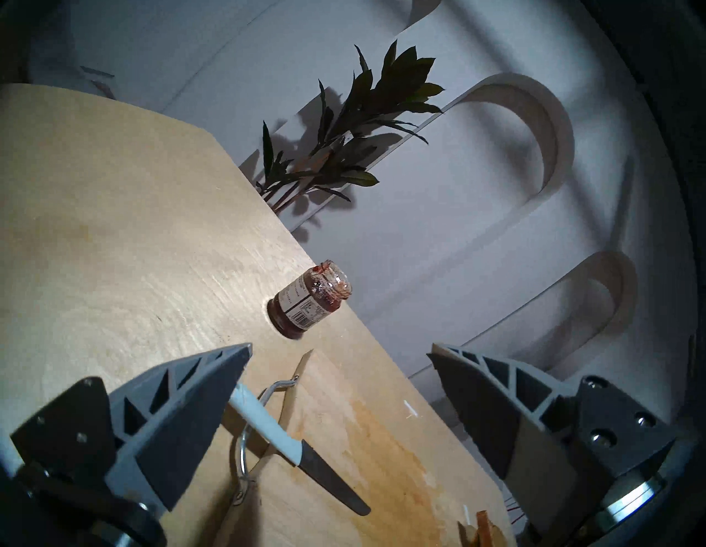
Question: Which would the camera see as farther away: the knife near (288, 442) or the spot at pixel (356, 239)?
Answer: The spot at pixel (356, 239)

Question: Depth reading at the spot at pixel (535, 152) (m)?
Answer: 1.59 m

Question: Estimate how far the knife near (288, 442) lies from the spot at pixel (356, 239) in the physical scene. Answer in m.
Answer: 1.69 m

